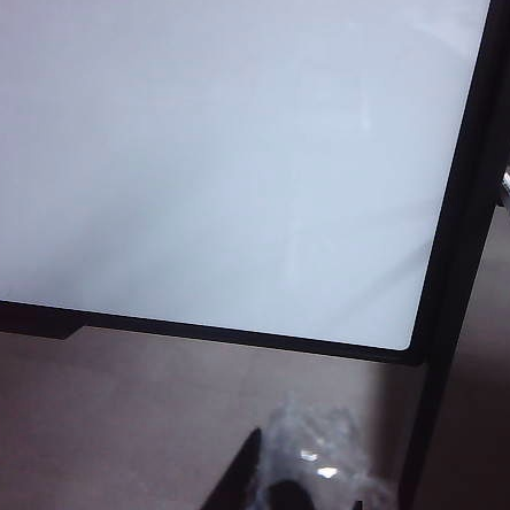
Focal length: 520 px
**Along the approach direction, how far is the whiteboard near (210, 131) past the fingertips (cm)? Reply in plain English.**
The forward offset of the whiteboard near (210, 131) from the gripper's fingertips along the approach axis is 32.8 centimeters.

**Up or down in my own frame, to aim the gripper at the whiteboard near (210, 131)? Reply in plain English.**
For pointing at the whiteboard near (210, 131), the required vertical shift in the tool frame is down.

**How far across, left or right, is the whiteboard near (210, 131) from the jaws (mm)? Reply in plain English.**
For the fingers to line up with the whiteboard near (210, 131), the hand should shift 83 millimeters to the left.

